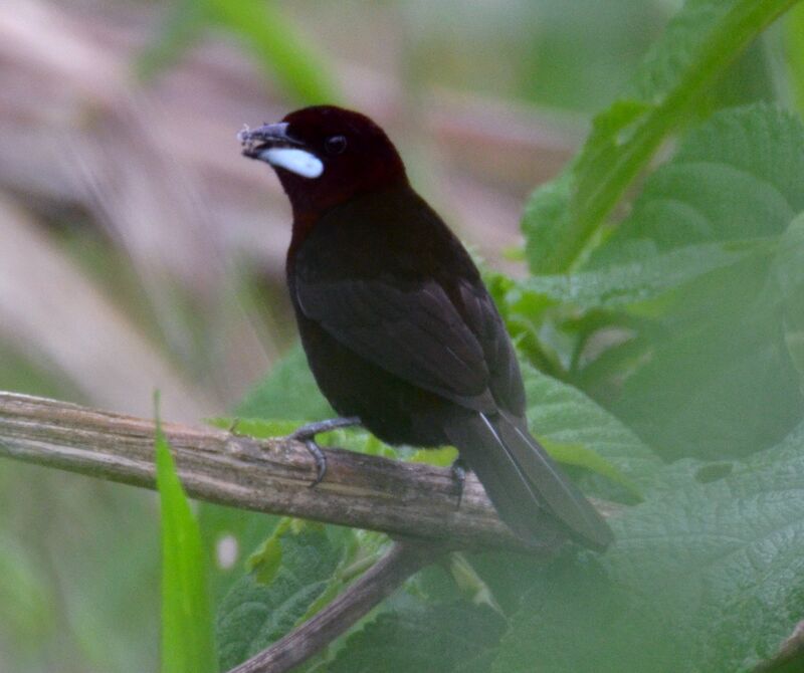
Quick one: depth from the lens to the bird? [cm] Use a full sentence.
The bird has a depth from the camera of 58.8 centimetres.
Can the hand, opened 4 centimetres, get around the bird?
nope
